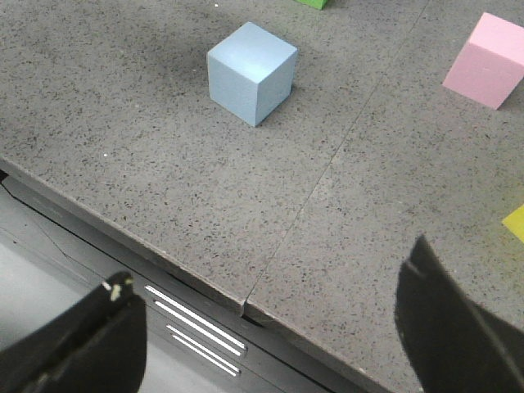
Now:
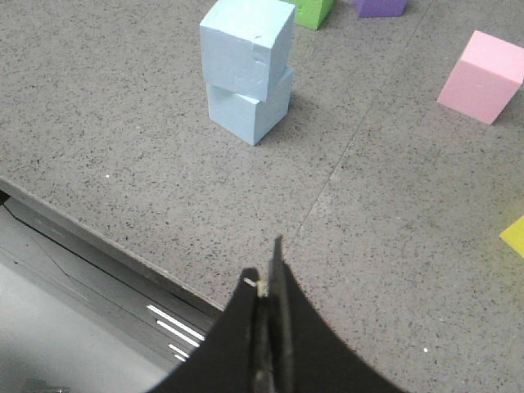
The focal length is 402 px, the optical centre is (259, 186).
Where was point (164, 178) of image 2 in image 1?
[163, 158]
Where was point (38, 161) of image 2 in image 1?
[34, 138]
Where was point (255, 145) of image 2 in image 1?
[256, 126]
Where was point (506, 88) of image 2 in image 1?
[513, 73]
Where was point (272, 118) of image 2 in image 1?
[274, 99]
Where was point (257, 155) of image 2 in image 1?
[258, 136]
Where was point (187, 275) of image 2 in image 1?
[186, 256]
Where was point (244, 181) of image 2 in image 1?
[244, 162]
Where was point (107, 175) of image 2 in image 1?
[105, 154]
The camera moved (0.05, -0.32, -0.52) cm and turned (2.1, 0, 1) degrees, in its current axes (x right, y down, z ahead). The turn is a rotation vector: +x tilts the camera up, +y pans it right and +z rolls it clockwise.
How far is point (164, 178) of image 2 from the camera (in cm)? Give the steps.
Match in image 1: (163, 158)
Lens distortion: small
Corrected for the turn = (163, 158) rotated by (-2.1, 0, -1) degrees = (163, 174)
Shift in y = 174 - 178 = -4 px, too small to triangulate
Depth by eye: about 37.6 cm
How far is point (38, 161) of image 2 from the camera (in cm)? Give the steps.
Match in image 1: (34, 138)
Lens distortion: small
Corrected for the turn = (34, 138) rotated by (-2.1, 0, -1) degrees = (34, 157)
Shift in x = 34 - 38 = -4 px, too small to triangulate
Depth by eye: about 37.6 cm
